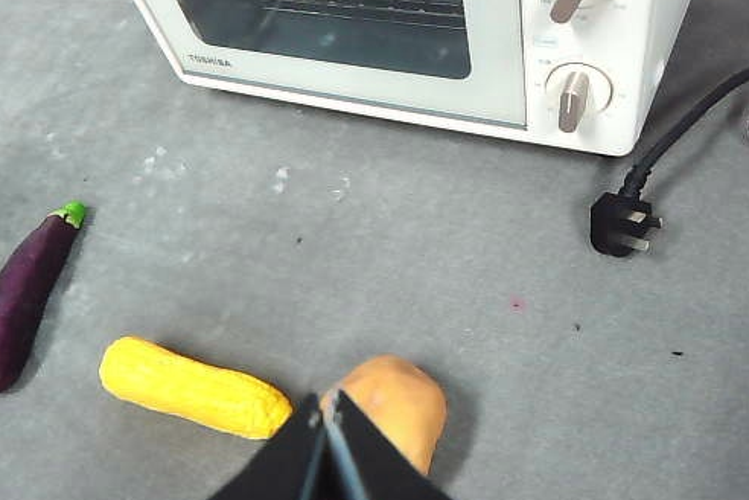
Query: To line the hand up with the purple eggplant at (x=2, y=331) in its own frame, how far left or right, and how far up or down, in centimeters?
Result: It's 22.0 cm to the left and 13.2 cm down in the gripper's frame.
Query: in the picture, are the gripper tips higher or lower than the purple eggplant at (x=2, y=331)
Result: In the picture, the gripper tips appear lower than the purple eggplant at (x=2, y=331).
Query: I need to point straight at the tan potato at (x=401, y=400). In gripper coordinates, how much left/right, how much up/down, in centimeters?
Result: In the tool frame, pointing the fingers straight at the tan potato at (x=401, y=400) calls for a shift of 3.8 cm to the right and 11.1 cm down.
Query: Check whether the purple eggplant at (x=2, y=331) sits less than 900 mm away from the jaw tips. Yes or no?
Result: Yes
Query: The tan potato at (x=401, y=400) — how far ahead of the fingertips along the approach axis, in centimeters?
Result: Estimated 18.5 cm.
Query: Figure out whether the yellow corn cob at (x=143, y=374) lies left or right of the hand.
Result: I'd say left.
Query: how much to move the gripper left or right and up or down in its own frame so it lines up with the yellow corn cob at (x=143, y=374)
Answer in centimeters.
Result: The in-plane displacement from the gripper axis to the yellow corn cob at (x=143, y=374) amounts to 11.0 cm to the left and 13.3 cm down.
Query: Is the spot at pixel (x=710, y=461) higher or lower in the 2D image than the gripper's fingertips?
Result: The spot at pixel (x=710, y=461) is lower in the 2D image.
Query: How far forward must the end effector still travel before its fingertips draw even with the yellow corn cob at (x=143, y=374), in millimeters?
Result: 251 mm in the pointing direction.
